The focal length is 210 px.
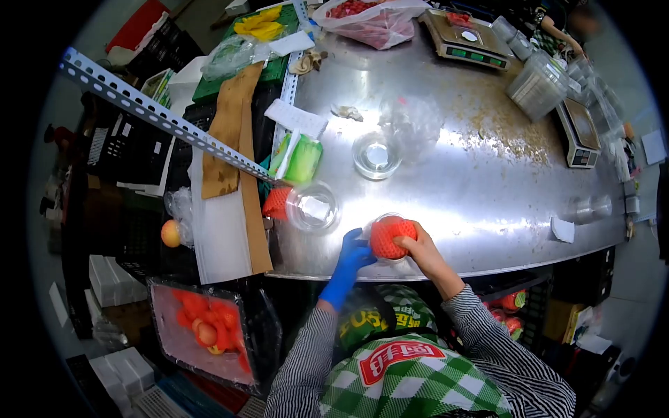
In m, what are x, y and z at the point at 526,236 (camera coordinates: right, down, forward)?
(0.584, 0.081, 0.516)

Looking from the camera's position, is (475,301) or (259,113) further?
(259,113)

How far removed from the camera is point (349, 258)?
0.395 metres

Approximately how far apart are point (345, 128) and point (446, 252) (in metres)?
0.445

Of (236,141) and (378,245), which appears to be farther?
(236,141)

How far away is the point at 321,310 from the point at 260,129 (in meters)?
0.488

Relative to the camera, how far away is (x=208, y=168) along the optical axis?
0.485 meters

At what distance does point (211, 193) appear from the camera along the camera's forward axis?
0.478m

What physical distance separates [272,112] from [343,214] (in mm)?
350

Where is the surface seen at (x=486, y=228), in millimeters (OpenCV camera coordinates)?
(401, 51, 530)

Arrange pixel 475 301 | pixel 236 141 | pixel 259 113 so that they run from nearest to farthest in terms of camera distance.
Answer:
1. pixel 475 301
2. pixel 236 141
3. pixel 259 113

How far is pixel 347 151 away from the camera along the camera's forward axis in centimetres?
57.2

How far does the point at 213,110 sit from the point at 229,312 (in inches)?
27.24

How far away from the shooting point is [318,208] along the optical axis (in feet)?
1.732

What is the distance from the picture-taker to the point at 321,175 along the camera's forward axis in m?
0.565

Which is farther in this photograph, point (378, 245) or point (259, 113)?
point (259, 113)

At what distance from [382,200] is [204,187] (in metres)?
0.488

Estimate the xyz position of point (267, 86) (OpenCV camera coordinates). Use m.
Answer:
(-0.250, -0.380, 0.536)

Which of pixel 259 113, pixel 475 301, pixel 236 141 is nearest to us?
pixel 475 301

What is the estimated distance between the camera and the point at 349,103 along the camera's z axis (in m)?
0.590

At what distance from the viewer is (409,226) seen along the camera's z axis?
0.398m

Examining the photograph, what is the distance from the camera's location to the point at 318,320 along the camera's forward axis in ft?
1.152

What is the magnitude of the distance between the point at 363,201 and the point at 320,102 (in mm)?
337
